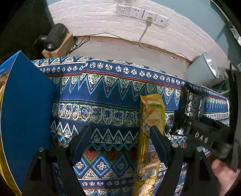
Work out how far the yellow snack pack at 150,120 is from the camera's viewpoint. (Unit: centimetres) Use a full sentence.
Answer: The yellow snack pack at 150,120 lies at roughly 12.7 centimetres from the camera.
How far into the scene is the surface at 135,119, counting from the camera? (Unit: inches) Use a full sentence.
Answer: From where the picture was taken, the surface at 135,119 is about 6.0 inches away.
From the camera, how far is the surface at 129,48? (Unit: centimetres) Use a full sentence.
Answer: The estimated depth of the surface at 129,48 from the camera is 63.5 centimetres.
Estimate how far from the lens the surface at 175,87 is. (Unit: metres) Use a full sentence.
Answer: The surface at 175,87 lies at roughly 0.165 metres from the camera.
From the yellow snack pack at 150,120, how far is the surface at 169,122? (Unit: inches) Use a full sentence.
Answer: From the yellow snack pack at 150,120 to the surface at 169,122 it is 2.7 inches.
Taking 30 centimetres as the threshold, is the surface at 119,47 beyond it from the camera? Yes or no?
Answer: Yes
